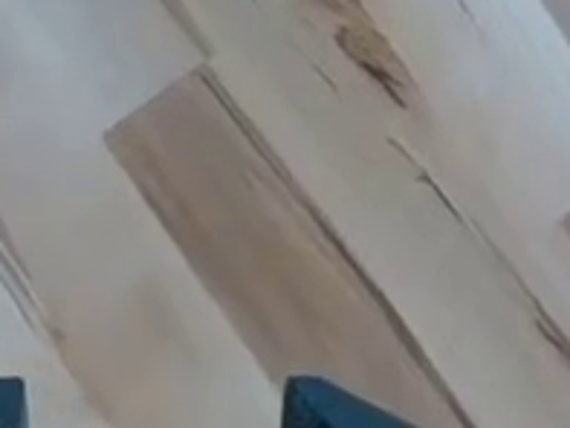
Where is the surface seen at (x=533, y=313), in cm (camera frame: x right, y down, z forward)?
(7.4, 3.1, 31.0)

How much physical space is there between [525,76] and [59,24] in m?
0.14

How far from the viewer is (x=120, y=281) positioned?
0.947 ft

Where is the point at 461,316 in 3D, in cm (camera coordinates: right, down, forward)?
(5.2, 3.2, 30.6)

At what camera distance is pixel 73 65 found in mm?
284

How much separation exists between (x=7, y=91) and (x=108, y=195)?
0.04 meters

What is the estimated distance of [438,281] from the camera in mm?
305

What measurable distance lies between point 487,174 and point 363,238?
0.138 ft

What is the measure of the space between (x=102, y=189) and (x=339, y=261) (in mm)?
77

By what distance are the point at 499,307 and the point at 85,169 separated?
0.442 ft

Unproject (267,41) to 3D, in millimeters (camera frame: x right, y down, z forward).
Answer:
(-7, -53, 294)

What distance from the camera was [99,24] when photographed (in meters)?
0.28

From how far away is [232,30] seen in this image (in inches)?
11.51

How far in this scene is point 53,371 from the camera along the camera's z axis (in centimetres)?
28.6

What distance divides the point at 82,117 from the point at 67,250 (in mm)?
42

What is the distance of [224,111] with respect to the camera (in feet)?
0.96

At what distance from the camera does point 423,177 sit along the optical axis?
0.995 ft

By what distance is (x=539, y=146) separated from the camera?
1.013 ft
